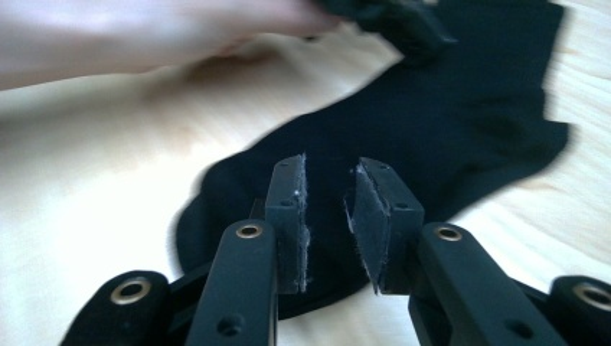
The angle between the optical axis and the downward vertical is 32 degrees.
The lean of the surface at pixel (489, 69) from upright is 87 degrees.
